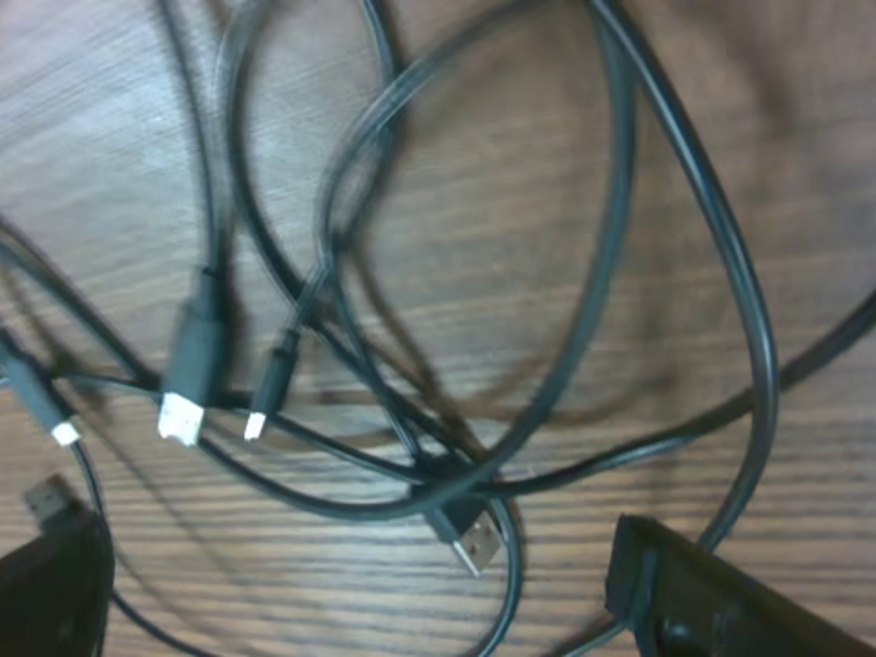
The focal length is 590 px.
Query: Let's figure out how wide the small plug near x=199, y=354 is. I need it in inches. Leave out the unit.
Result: 0.6
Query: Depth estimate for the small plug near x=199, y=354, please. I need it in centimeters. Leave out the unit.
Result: 15.2
